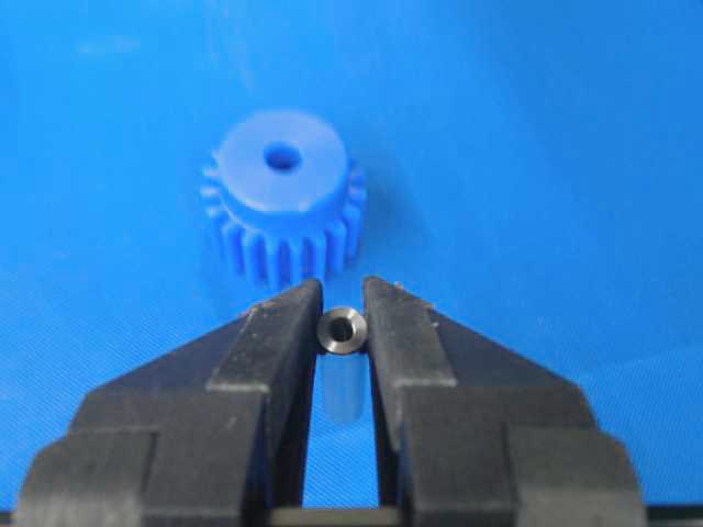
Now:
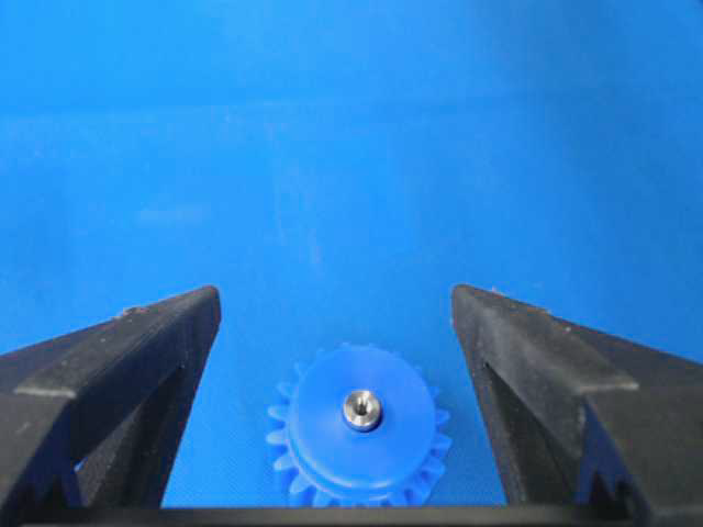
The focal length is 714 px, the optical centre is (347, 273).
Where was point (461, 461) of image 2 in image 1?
[381, 226]
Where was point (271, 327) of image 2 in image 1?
[208, 134]
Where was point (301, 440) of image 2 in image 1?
[228, 180]
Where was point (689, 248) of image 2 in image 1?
[584, 59]
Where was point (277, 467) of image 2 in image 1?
[210, 212]
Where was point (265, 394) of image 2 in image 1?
[204, 184]
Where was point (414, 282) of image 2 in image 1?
[336, 94]
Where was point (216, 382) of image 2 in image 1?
[160, 177]
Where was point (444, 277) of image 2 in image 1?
[363, 89]
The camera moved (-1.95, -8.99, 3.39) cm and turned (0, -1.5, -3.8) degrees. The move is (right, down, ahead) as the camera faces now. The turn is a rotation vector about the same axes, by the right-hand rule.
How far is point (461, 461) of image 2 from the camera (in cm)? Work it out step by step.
Same point in image 1: (381, 226)
Lens distortion: small
With the camera's turn undone = (381, 226) rotated by (0, 1.5, 3.8) degrees = (403, 229)
Disparity in y = 229 - 461 = -232 px
Pixels from centre = 229 - 273 = -44 px
Depth = (focal length * move down - pixels from centre * move ahead) / disparity = (714 * (-8.99) - (-44) * 3.39) / (-232) = (-6418.86 - (-149.16)) / (-232) = -6269.7 / (-232) = 27.0 cm
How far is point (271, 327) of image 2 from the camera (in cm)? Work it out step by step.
Same point in image 1: (208, 134)
Lens distortion: small
With the camera's turn undone = (208, 134) rotated by (0, 1.5, 3.8) degrees = (237, 126)
Disparity in y = 126 - 327 = -201 px
Pixels from centre = 126 - 273 = -147 px
Depth = (focal length * move down - pixels from centre * move ahead) / disparity = (714 * (-8.99) - (-147) * 3.39) / (-201) = (-6418.86 - (-498.33)) / (-201) = -5920.53 / (-201) = 29.5 cm
